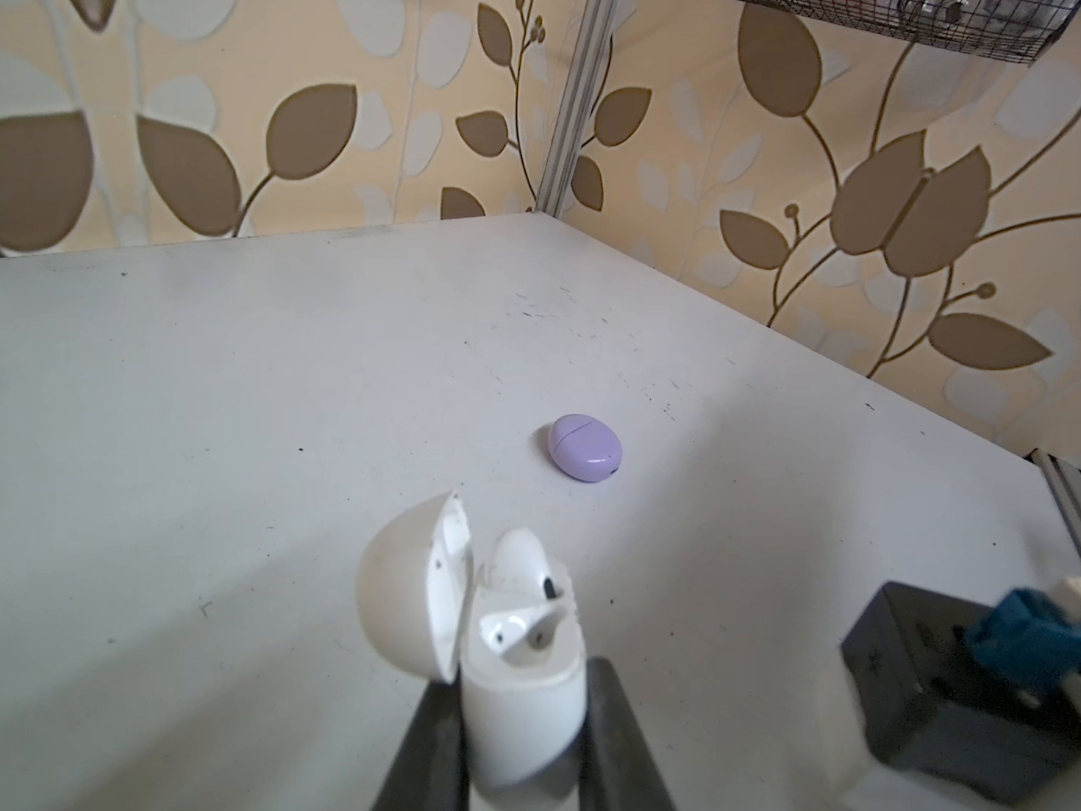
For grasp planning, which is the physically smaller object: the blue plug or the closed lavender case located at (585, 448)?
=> The blue plug
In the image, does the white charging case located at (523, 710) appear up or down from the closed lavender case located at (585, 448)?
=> Down
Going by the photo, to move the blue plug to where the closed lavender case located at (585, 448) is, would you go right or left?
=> Left
